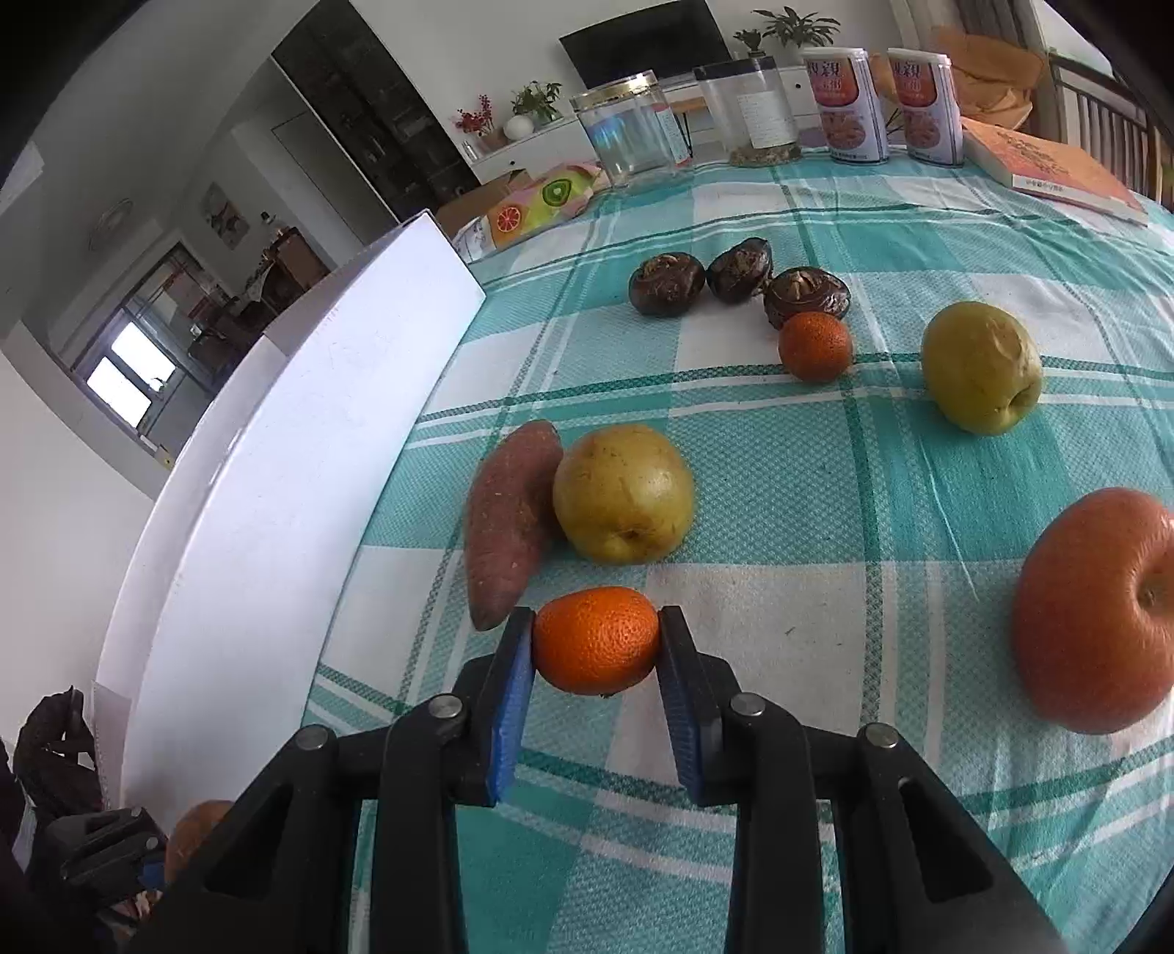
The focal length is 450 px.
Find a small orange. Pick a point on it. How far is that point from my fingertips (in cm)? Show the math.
Where the fingertips would meet: pixel (597, 631), depth ≈ 12.9 cm
Small orange: pixel (596, 641), depth ≈ 10.5 cm
Ahead = object depth - fingertip depth = 10.5 - 12.9 = -2.4 cm
Right of the fingertips ≈ 0.0 cm
Down from the fingertips ≈ -0.4 cm
Distance = sqrt(ahead^2 + right^2 + down^2) = sqrt((-2.4)^2 + 0.0^2 + (-0.4)^2) = 2.4 cm
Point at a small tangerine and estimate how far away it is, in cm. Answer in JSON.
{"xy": [815, 347], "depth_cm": 15.8}
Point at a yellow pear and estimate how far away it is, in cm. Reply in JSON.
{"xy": [624, 494], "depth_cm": 13.7}
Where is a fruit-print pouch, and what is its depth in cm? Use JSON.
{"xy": [544, 199], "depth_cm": 38.5}
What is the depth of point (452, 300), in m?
0.318
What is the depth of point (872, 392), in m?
0.157
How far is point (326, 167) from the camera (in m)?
2.910
